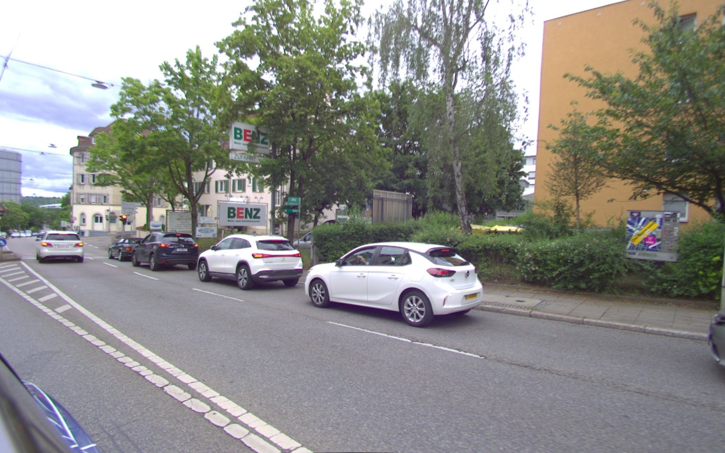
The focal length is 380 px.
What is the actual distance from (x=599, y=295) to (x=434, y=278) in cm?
466

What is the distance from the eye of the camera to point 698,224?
750 centimetres

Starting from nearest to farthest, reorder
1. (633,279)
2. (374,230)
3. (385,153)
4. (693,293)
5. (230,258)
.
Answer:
(693,293) < (633,279) < (230,258) < (374,230) < (385,153)

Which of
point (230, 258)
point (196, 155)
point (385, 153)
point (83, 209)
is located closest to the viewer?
point (230, 258)

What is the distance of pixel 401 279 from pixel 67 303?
7.10 m

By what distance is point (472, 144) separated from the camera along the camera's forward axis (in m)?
11.3

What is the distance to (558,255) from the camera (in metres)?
8.83

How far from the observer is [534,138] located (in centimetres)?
1209

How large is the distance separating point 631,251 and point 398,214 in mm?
14414

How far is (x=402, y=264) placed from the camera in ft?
22.8

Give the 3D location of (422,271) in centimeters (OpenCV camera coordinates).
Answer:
(113, 77, 647)

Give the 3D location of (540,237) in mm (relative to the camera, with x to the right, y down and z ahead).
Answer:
(5529, 358, 11320)

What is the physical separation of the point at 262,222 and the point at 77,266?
59.3 ft

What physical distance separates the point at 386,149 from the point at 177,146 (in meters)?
11.9

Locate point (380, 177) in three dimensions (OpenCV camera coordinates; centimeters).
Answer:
(152, -301, 2429)

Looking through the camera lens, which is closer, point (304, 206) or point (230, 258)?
point (230, 258)

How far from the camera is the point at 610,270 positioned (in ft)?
27.1

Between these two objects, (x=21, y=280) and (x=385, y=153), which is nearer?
(x=21, y=280)

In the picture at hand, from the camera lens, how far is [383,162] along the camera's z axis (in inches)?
814

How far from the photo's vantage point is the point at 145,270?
16.2m

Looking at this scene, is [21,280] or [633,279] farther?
[21,280]

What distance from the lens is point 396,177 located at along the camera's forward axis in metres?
24.1

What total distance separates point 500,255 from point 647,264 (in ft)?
10.7
